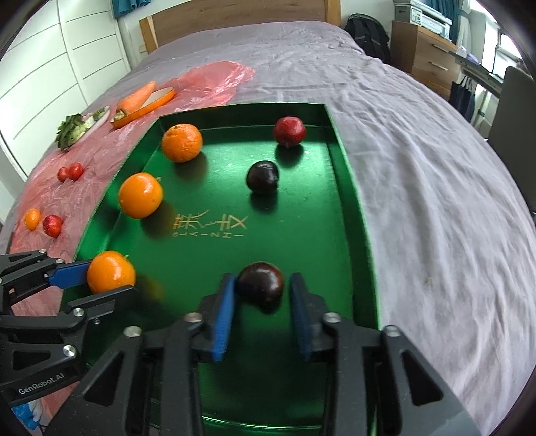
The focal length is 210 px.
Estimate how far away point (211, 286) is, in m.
0.132
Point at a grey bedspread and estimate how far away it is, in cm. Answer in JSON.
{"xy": [436, 187], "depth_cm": 14.9}
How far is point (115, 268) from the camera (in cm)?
11.2
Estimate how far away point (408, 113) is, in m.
0.243
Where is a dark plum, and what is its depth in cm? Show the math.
Position in the image: (261, 283)
Edges: (239, 272), (281, 295)
Apparent size = √((281 − 239)² + (295 − 272)²) = 48 px
Physical size ≈ 2.7 cm
Depth = focal length × physical size / apparent size = 210 × 2.7 / 48 = 11.8 cm
